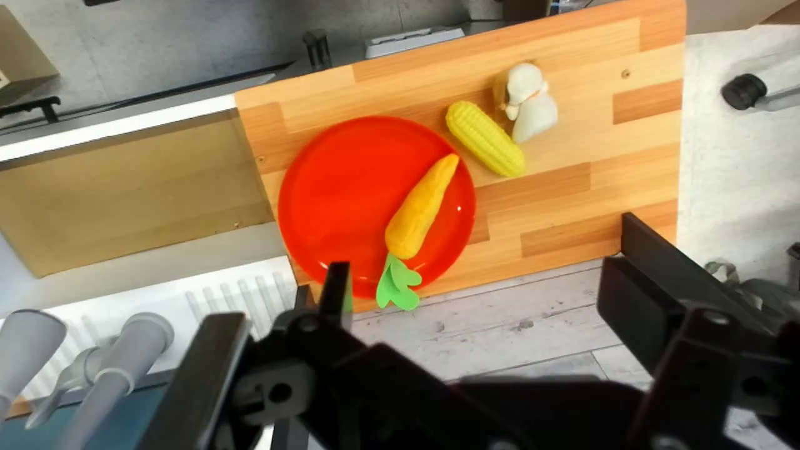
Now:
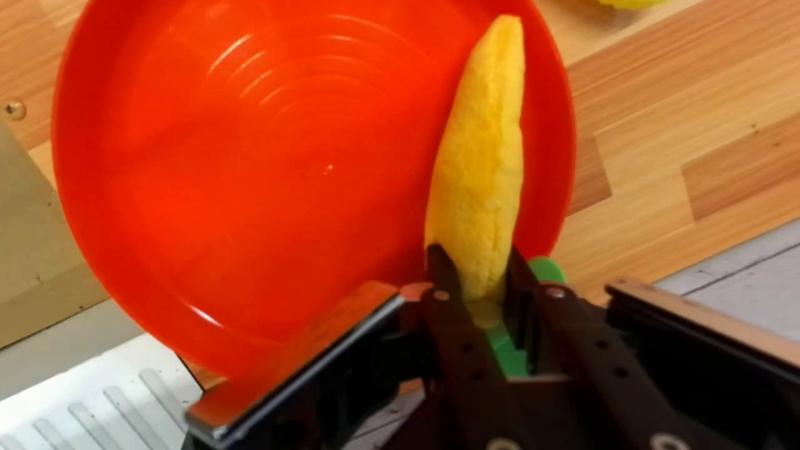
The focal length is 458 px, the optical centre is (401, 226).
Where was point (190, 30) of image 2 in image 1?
[338, 146]
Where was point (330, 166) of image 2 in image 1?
[377, 205]
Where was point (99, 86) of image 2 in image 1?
[301, 162]
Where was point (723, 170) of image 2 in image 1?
[537, 239]
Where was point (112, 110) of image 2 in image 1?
[301, 169]
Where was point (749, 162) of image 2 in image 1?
[548, 238]
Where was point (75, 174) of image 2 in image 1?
[284, 192]
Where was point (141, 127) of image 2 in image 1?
[309, 177]
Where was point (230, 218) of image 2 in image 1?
[332, 217]
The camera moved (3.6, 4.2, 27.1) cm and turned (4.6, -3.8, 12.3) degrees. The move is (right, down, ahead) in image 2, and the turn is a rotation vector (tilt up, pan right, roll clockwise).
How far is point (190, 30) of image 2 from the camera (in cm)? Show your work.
In image 1: (338, 146)
Lens distortion: small
With the camera's turn undone = (338, 146) rotated by (-4.6, 3.8, -12.3) degrees = (358, 195)
Shift in x = 358 - 190 = 168 px
Pixels from centre = 358 - 401 = -43 px
Depth = (focal length · move right - pixels from centre · move ahead) / shift = (458 · 3.6 - (-43) · 27.1) / 168 = (1648.8 - (-1165.3)) / 168 = 2814.1 / 168 = 16.8 cm
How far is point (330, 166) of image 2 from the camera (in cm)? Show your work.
In image 1: (377, 205)
Lens distortion: small
With the camera's turn undone = (377, 205) rotated by (-4.6, 3.8, -12.3) degrees = (407, 244)
Shift in y = 244 - 166 = 78 px
Pixels from centre = 244 - 226 = 18 px
Depth = (focal length · move down - pixels from centre · move ahead) / shift = (458 · 4.2 - 18 · 27.1) / 78 = (1923.6 - 487.8) / 78 = 1435.8 / 78 = 18.4 cm
